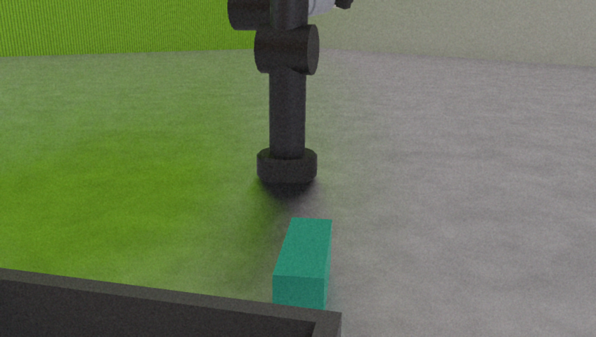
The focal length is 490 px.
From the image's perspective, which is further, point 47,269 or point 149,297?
point 47,269

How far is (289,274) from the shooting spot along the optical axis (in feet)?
1.12

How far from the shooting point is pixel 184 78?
6.074 ft

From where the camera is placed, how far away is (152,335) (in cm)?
26.0

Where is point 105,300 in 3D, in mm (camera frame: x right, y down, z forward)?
(-102, 71, 260)

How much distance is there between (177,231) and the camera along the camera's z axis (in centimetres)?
51.7

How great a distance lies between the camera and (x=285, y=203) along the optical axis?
1.970 feet

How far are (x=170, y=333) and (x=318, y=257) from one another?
14.0 centimetres

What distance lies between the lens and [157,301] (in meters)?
0.25

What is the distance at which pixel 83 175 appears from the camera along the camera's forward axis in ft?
2.28

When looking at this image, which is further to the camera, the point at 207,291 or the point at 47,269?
the point at 47,269

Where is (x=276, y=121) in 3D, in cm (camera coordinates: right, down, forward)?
(-2.9, -6.4, 66.3)

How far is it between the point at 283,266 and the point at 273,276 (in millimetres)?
13

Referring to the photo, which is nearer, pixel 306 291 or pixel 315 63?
pixel 306 291

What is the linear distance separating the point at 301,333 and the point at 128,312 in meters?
0.09

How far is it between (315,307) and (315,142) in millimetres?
574

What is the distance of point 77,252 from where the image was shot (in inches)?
18.39
